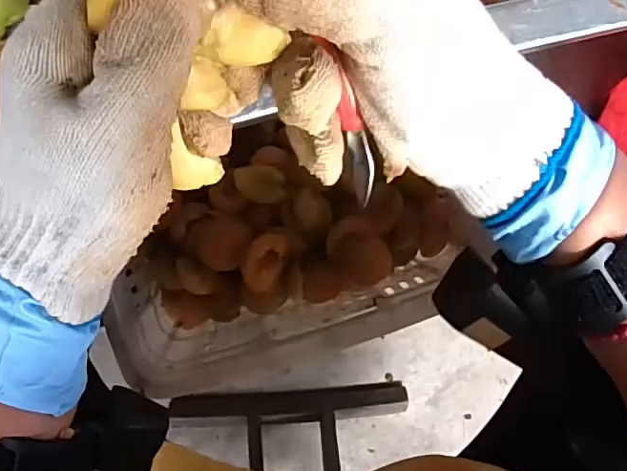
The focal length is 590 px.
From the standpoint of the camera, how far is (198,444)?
777mm

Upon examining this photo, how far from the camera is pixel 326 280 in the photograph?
23.01 inches

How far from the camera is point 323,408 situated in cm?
77.3

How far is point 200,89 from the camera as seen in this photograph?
0.195 metres

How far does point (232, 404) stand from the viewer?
2.446 ft

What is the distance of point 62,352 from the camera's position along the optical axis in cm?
20.4

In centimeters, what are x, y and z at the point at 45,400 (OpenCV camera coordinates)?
(-10.2, 6.7, 20.7)

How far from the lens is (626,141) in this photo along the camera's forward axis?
691 millimetres

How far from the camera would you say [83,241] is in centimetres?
18.5

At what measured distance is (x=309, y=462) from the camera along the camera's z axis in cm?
77.9
